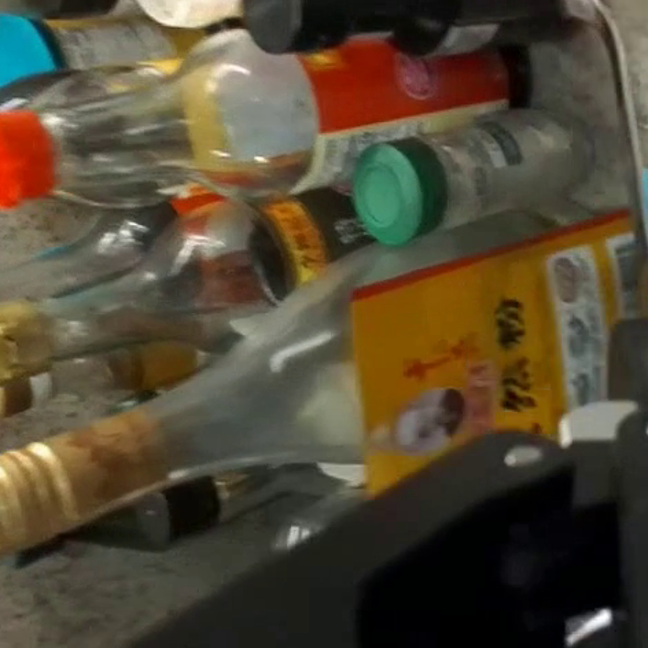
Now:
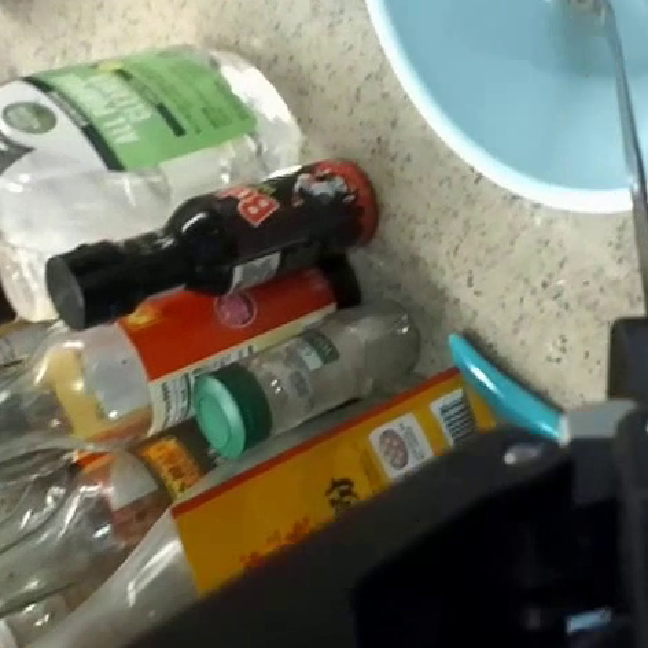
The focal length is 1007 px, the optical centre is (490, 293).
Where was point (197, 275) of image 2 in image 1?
[413, 25]
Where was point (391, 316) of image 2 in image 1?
[571, 130]
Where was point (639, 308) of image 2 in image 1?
out of view
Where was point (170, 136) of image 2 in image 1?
out of view
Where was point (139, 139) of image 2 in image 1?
out of view
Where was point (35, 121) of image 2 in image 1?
out of view
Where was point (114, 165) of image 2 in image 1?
out of view
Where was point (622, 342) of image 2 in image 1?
on the gripper
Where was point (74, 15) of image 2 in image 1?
out of view
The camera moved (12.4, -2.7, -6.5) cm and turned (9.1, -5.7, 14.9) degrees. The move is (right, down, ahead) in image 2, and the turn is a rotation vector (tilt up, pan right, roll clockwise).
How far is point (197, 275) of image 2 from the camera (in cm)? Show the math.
Same point in image 1: (413, 25)
Lens distortion: small
With the camera's turn undone = (413, 25) rotated by (-9.1, 5.7, -14.9) degrees = (469, 205)
Shift in x = 469 - 197 = 272 px
Pixels from centre = 469 - 490 = -21 px
Depth = (focal length * move right - pixels from centre * move ahead) / shift = (1007 * 12.4 - (-21) * (-6.5)) / 272 = (12486.8 - 136.5) / 272 = 12350.3 / 272 = 45.4 cm
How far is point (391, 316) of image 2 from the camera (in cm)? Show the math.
Same point in image 1: (571, 130)
Lens distortion: small
With the camera's turn undone = (571, 130) rotated by (-9.1, 5.7, -14.9) degrees = (646, 261)
Shift in x = 646 - 391 = 255 px
Pixels from centre = 646 - 490 = 156 px
Depth = (focal length * move right - pixels from centre * move ahead) / shift = (1007 * 12.4 - 156 * (-6.5)) / 255 = (12486.8 - (-1014)) / 255 = 13500.8 / 255 = 52.9 cm
